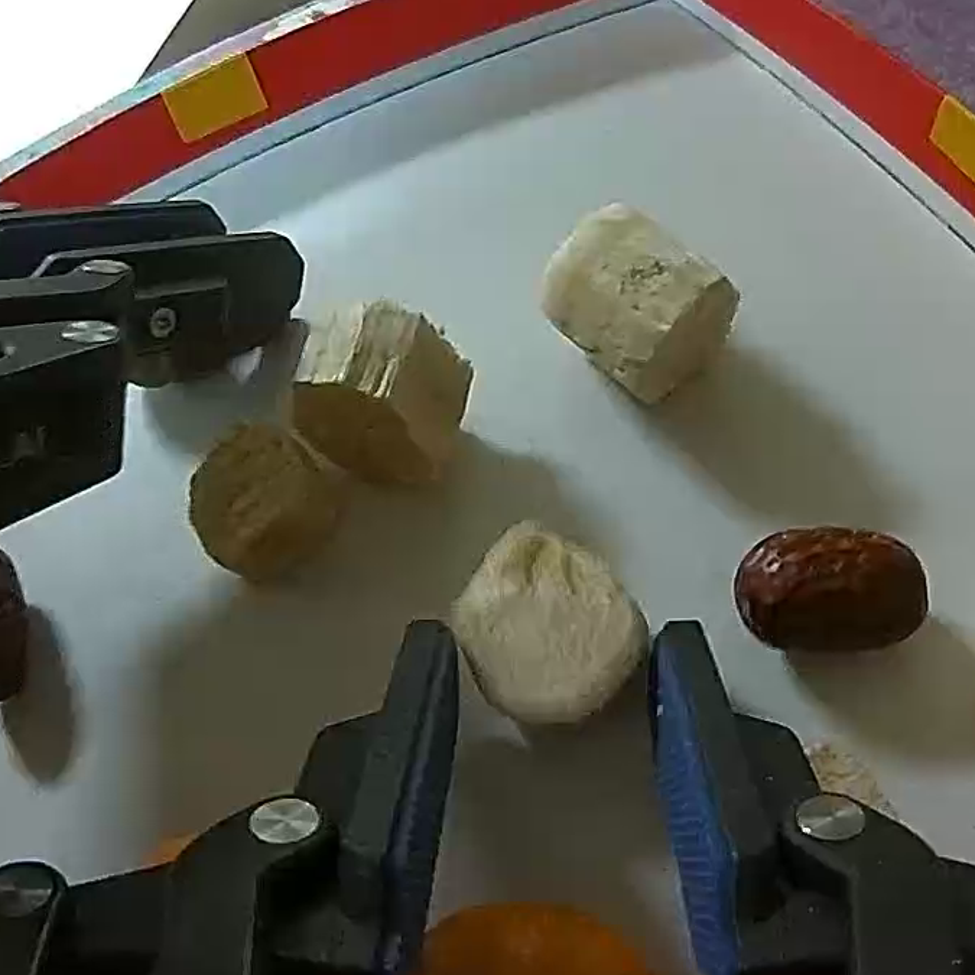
Reading across the image the way English is read, which one comes earlier, the brown fruit at [815, 588] or the pale chunk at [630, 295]?
The pale chunk.
From the camera's view, to catch the brown fruit at [815, 588] before it topples sideways into the pale chunk, put the support on its right or left side?
Left.
